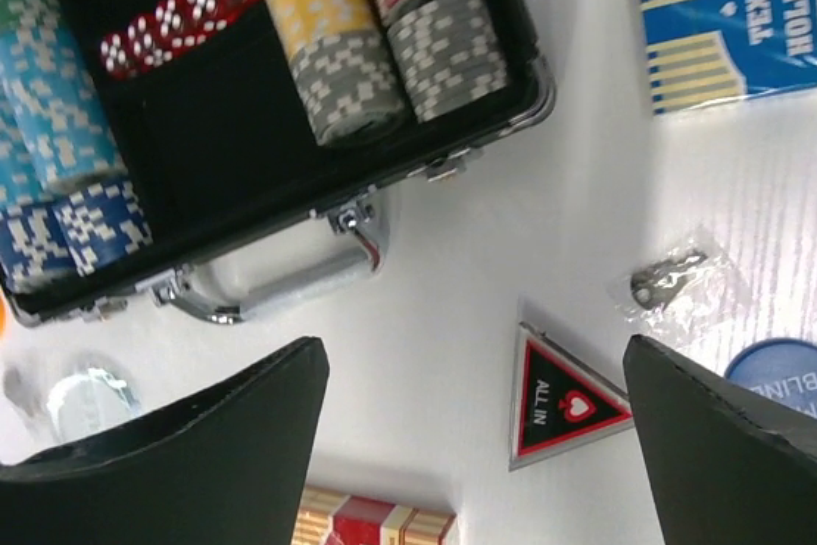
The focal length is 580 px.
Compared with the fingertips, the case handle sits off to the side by 4.8 centimetres left.
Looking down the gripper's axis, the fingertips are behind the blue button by 3.8 centimetres.
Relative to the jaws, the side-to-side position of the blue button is 13.0 centimetres right.
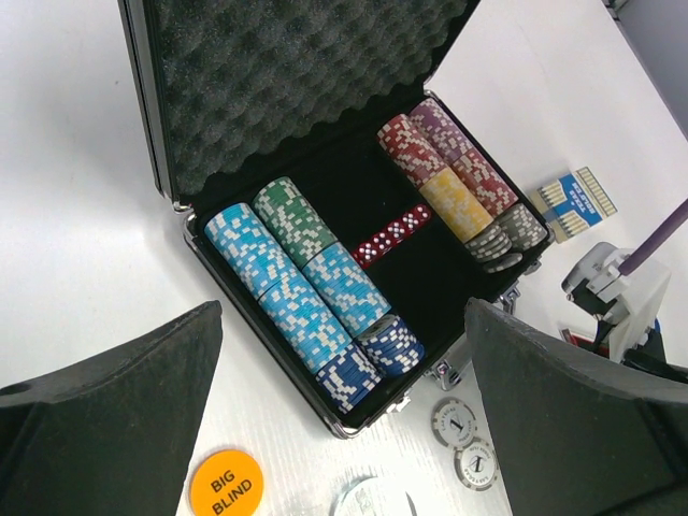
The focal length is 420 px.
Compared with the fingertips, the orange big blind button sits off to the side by 8.1 centimetres left.
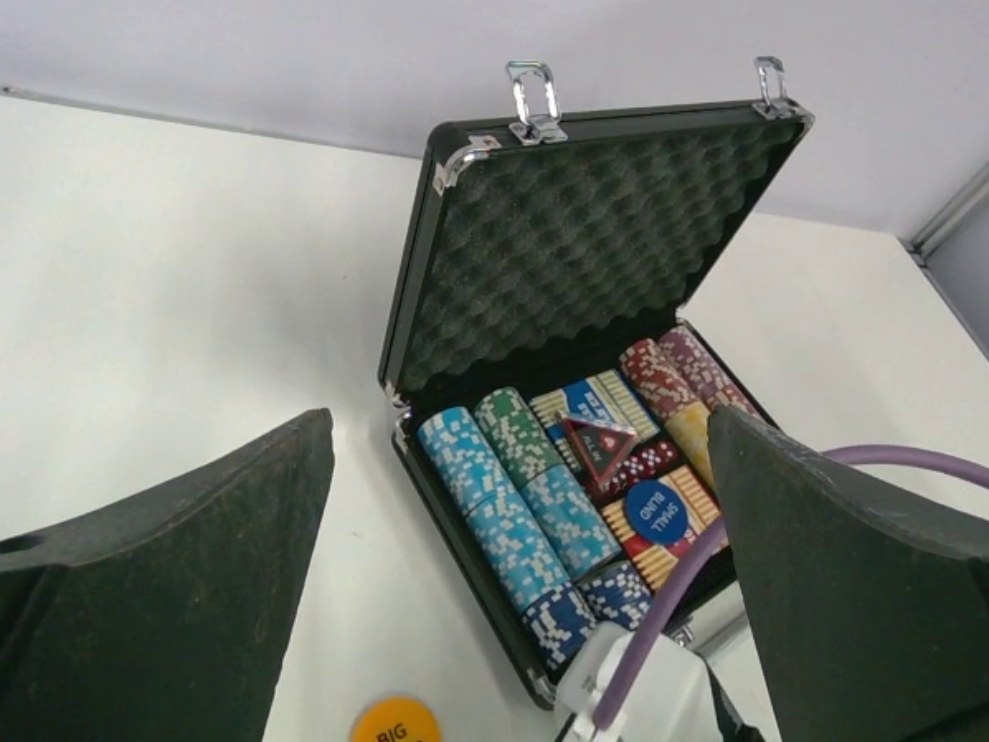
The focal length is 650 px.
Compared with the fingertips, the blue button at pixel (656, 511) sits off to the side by 9.3 centimetres right.
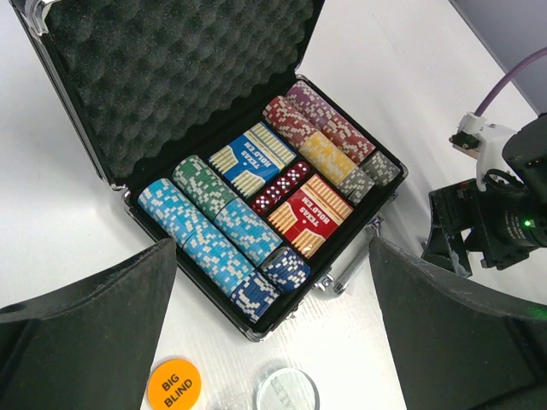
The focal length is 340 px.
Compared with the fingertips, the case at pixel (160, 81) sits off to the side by 9.6 centimetres left.
